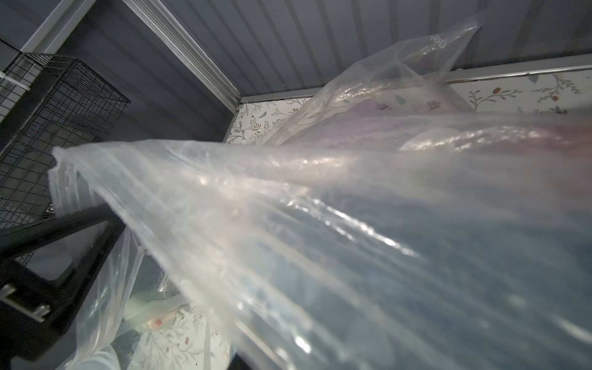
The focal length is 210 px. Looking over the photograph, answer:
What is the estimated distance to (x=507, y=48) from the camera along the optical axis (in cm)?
31.5

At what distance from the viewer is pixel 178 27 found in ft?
1.672

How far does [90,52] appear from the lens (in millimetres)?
405

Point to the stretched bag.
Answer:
(289, 208)

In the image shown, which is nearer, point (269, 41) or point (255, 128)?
point (269, 41)

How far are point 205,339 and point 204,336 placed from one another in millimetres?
14

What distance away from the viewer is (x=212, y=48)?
0.553 metres

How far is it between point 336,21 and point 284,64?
174mm

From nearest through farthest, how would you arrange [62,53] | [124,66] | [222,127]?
[62,53] < [124,66] < [222,127]

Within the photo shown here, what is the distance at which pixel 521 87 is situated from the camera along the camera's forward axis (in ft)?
1.013

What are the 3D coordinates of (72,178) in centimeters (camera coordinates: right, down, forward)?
(-9.9, -0.2, 9.5)

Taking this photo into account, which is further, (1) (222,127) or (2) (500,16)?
(1) (222,127)

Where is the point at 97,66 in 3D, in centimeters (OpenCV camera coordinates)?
(-38.4, -21.7, 41.7)

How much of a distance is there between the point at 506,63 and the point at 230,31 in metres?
0.538

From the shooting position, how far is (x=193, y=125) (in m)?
0.586

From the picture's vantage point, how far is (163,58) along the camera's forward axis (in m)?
0.505

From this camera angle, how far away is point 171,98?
53.0cm

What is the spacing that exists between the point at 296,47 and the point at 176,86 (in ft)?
1.047
